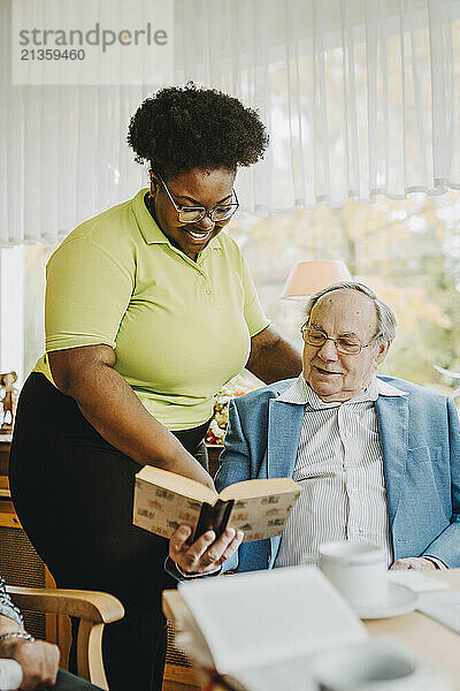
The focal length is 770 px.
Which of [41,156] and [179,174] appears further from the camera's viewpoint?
[41,156]

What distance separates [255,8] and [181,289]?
1.71 metres

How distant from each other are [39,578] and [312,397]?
131cm

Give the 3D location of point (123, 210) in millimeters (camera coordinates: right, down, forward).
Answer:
(-230, -292, 1665)

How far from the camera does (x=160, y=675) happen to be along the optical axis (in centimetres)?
172

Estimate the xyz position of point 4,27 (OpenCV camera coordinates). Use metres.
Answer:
(-0.99, -1.39, 3.38)

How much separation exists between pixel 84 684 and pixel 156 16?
2.58 meters

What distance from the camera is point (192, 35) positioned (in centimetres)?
305

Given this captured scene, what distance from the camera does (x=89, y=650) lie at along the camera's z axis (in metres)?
1.42

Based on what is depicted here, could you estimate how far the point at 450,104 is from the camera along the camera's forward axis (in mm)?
2545

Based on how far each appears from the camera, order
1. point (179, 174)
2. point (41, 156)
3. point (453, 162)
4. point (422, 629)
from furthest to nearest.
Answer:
point (41, 156)
point (453, 162)
point (179, 174)
point (422, 629)

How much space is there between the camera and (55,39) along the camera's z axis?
10.8 feet

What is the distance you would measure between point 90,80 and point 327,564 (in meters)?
2.71

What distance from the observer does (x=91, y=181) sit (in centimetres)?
323

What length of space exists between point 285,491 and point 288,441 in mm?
461

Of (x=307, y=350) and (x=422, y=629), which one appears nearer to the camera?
(x=422, y=629)

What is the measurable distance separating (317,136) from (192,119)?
133 cm

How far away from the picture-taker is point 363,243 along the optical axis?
3895 millimetres

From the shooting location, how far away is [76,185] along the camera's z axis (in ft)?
10.7

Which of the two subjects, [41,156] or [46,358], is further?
[41,156]

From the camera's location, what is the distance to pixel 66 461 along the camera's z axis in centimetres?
161

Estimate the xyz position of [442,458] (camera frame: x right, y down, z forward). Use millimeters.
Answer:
(471, 252, 1710)

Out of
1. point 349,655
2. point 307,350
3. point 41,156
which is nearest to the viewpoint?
point 349,655
